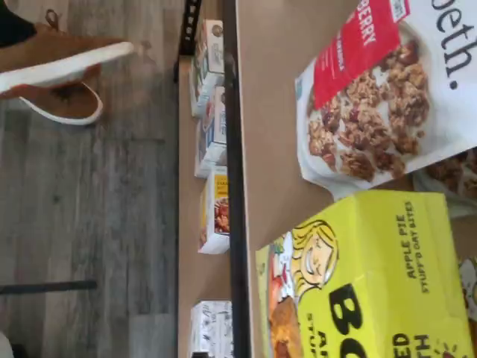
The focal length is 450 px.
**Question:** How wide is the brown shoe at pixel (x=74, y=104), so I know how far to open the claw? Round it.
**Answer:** 8cm

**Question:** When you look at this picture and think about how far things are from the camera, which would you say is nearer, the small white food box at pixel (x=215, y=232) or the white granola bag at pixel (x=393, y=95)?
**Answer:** the white granola bag

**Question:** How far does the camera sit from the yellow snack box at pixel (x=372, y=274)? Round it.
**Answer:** 19cm

